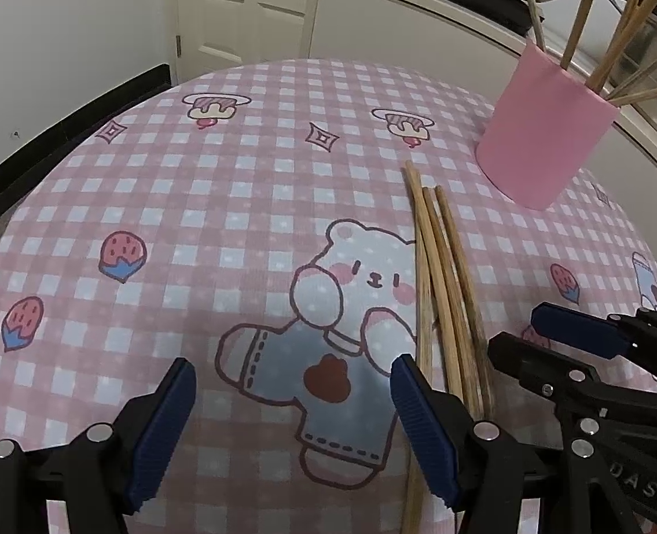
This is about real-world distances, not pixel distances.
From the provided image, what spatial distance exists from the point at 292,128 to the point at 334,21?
0.375m

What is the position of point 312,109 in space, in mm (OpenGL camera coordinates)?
(-10, 124, -262)

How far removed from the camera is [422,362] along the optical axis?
6.27 inches

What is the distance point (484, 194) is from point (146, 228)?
22.5 cm

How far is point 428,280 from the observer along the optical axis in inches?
7.35

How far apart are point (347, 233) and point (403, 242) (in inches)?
1.29

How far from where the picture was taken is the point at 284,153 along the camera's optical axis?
0.738 feet

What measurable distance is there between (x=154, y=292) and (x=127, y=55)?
1588mm

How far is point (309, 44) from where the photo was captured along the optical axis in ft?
1.735

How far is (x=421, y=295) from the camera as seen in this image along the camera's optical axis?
18.0 cm

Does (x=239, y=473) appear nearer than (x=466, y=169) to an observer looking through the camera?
Yes

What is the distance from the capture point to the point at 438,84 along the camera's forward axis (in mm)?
337

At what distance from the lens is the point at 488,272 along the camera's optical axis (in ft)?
0.659

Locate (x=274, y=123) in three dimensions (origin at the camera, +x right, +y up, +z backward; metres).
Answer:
(-0.038, 0.104, -0.242)

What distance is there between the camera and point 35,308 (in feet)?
0.439

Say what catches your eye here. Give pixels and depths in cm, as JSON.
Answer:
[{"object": "cloth", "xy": [198, 236], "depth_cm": 17.7}, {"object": "cup", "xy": [544, 138], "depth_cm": 20.2}]

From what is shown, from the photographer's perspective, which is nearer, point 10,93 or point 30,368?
point 30,368

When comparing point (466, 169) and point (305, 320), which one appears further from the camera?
point (466, 169)
